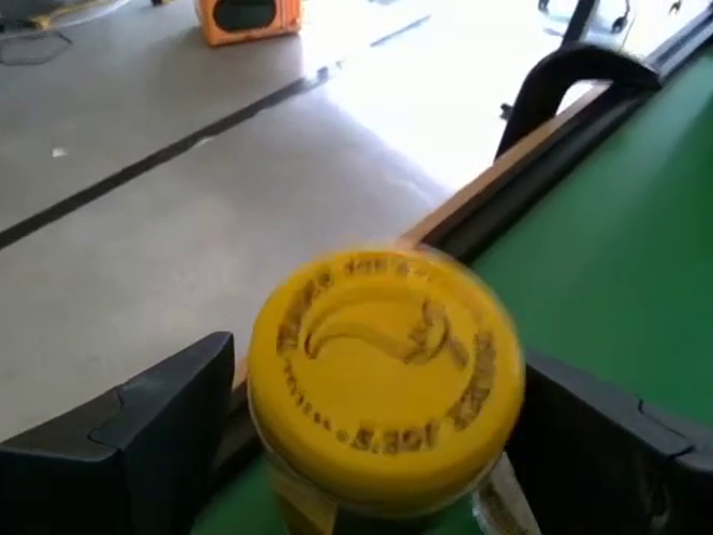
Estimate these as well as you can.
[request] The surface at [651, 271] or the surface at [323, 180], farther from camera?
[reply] surface at [323, 180]
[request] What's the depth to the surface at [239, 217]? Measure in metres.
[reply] 1.38
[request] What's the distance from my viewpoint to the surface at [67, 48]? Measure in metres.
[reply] 1.94
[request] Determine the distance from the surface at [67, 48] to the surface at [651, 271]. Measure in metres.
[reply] 2.37
